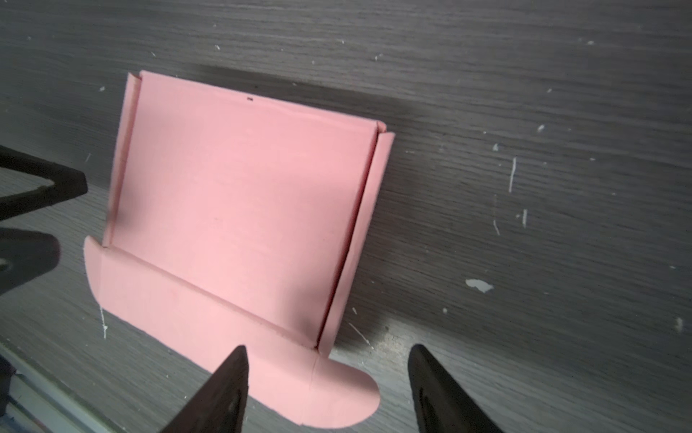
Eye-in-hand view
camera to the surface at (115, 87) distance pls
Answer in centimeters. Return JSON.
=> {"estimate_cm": 20.4}
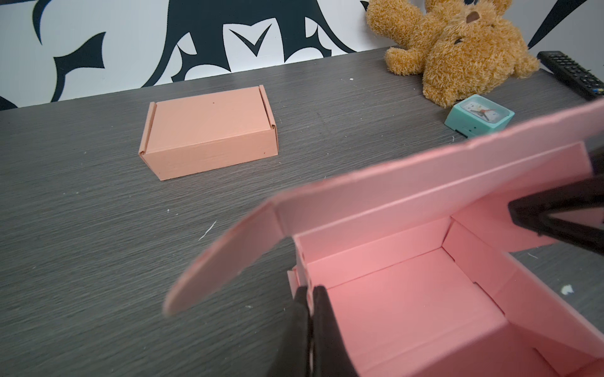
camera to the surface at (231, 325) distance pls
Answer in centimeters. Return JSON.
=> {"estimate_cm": 17.1}
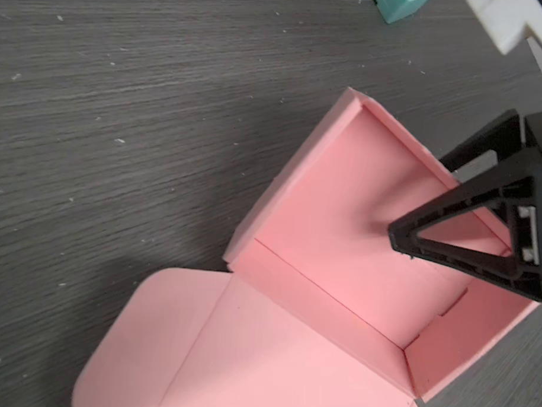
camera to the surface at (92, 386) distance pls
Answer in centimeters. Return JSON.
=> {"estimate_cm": 17.5}
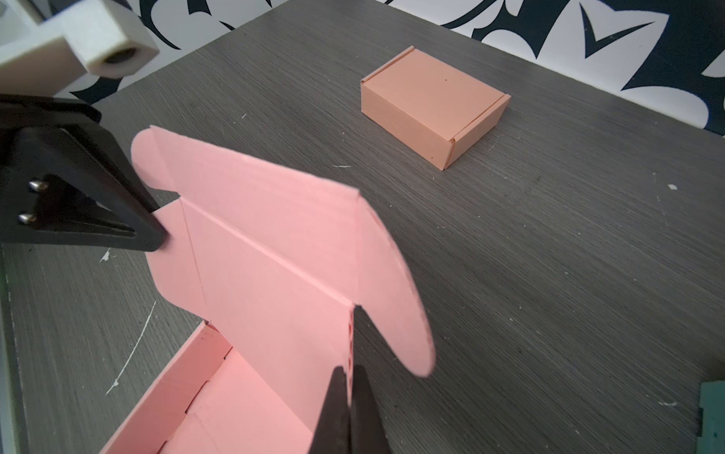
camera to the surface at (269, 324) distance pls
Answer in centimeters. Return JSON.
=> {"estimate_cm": 13.2}
